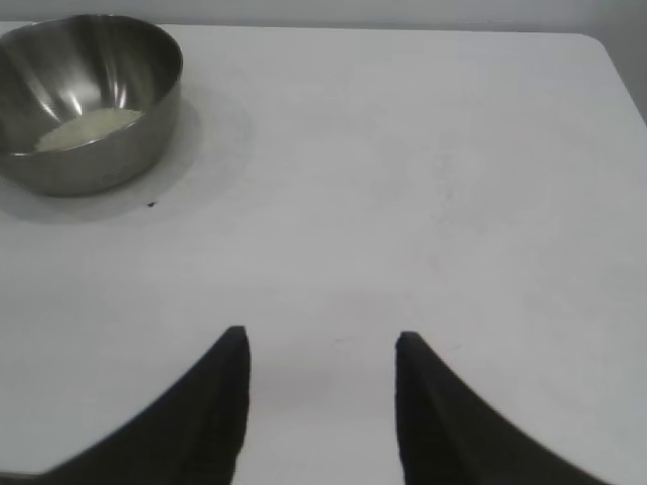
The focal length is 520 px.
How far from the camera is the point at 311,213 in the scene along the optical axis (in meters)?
0.422

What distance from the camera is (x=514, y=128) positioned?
487mm

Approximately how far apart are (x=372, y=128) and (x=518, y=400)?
271mm

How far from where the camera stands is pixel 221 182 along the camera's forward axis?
44.6 cm

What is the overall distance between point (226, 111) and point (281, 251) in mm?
184

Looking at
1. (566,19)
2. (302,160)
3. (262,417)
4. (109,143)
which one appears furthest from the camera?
(566,19)

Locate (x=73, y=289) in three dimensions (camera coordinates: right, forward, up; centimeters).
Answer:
(-18.4, 38.0, -4.2)

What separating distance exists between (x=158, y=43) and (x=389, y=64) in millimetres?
239

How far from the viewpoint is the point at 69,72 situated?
18.99 inches

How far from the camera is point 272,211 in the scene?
42.4 cm

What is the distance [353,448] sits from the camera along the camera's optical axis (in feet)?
1.024

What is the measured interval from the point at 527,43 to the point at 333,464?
494 millimetres

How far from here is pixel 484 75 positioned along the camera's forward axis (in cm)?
54.4

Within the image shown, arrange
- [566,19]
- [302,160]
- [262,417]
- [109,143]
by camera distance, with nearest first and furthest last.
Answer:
[262,417] → [109,143] → [302,160] → [566,19]

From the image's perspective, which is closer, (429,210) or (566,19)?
(429,210)

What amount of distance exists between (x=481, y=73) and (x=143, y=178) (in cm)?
35.6

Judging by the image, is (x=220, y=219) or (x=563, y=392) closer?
(x=563, y=392)

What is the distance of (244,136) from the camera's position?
1.586 ft

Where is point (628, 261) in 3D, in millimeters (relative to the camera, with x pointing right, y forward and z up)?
(224, 389, -22)

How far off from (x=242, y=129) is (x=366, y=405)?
283mm

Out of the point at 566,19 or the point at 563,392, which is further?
the point at 566,19

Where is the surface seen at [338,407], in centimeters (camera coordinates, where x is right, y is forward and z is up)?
(0.7, 32.6, -11.1)

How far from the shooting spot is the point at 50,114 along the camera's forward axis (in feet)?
1.578
